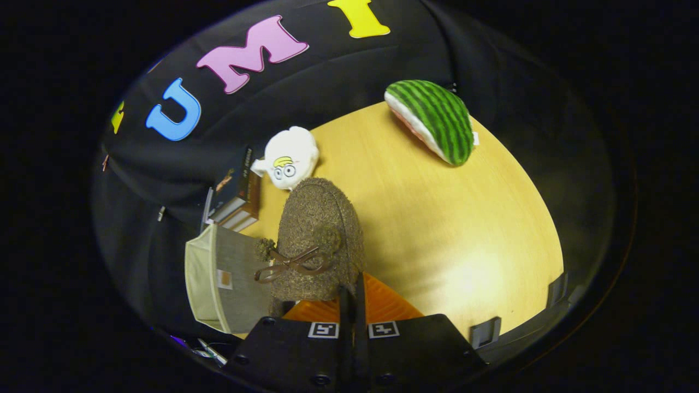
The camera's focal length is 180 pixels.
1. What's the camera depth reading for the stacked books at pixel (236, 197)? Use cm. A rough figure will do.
39 cm
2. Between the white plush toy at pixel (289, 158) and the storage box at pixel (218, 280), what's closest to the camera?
the storage box
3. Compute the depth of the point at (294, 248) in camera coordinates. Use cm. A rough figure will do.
12 cm
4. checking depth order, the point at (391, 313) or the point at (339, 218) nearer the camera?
the point at (391, 313)
